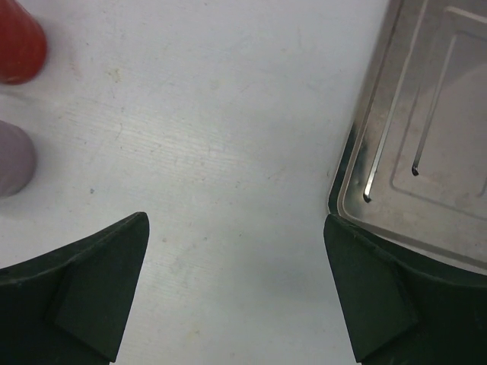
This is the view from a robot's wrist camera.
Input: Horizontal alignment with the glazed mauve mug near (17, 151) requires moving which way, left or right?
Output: left
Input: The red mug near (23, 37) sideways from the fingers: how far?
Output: left: 0.20m
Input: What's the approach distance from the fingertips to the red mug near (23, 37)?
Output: 0.20m
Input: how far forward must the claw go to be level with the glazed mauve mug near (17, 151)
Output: 0.13m
